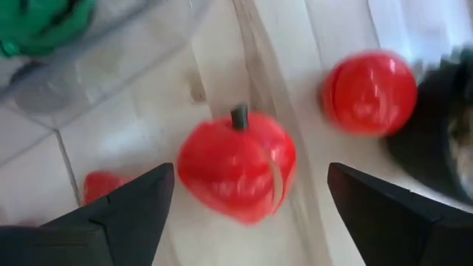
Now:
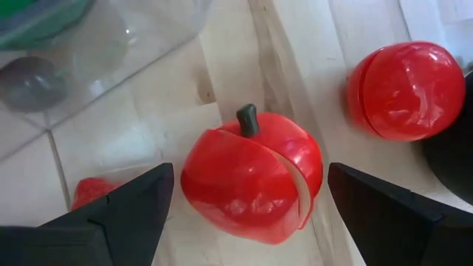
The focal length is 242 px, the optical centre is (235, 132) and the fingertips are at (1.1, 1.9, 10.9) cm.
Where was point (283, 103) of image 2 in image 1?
[266, 101]
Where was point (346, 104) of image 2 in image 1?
[321, 102]
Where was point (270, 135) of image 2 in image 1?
[255, 132]
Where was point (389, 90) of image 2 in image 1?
[356, 93]
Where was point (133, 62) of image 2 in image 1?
[132, 67]
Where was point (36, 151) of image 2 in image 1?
[45, 148]
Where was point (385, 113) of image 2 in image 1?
[353, 112]
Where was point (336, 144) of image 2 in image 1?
[312, 136]
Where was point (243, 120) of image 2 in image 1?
[236, 118]
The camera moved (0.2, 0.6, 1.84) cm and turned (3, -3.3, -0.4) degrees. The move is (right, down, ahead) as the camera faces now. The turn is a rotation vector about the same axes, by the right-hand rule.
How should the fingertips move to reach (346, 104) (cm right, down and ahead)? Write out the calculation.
Same point in image 1: (321, 102)
Lens distortion: small
Corrected for the turn = (321, 102) rotated by (-3, 3.3, 0.4) degrees = (337, 115)
Shift in y = 115 - 104 = 11 px
Pixels from centre = 115 - 132 = -17 px
Depth = (focal length * move down - pixels from centre * move ahead) / shift = (242 * 0.6 - (-17) * 1.84) / 11 = (145.2 - (-31.28)) / 11 = 176.48 / 11 = 16.0 cm
Right of the camera = (x - centre x) * depth / focal length = (346 - 235) * 16.0 / 242 = 7.3 cm
Down from the camera = (y - centre y) * depth / focal length = (104 - 132) * 16.0 / 242 = -1.9 cm
Offset = (right, down, depth) - fingertips = (7.3, -1.9, 16.0) - (1.1, 1.9, 10.9) = (6.2, -3.8, 5.1) cm
Would the fingertips close on that exact spot? no
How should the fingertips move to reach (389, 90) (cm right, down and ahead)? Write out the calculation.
Same point in image 1: (356, 93)
Lens distortion: small
Corrected for the turn = (356, 93) rotated by (-3, 3.3, 0.4) degrees = (373, 106)
Shift in x = 373 - 389 = -16 px
Pixels from centre = 373 - 235 = 138 px
Depth = (focal length * move right - pixels from centre * move ahead) / shift = (242 * 0.2 - 138 * 1.84) / (-16) = (48.4 - 253.92) / (-16) = -205.52 / (-16) = 12.8 cm
Right of the camera: about 8.3 cm
Down from the camera: about -2.3 cm
Offset = (right, down, depth) - fingertips = (8.3, -2.3, 12.8) - (1.1, 1.9, 10.9) = (7.2, -4.2, 1.9) cm
Would the fingertips close on that exact spot? no
